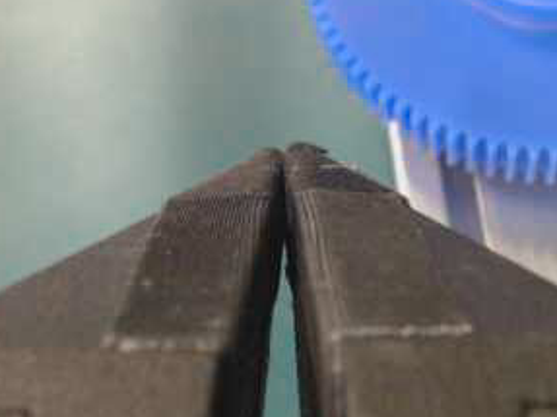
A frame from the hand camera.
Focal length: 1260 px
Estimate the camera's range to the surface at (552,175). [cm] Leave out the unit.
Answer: 28.5
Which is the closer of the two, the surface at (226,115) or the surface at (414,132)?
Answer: surface at (414,132)
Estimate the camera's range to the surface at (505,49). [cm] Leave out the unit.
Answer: 28.9
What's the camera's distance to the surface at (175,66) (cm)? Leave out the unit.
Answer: 35.6
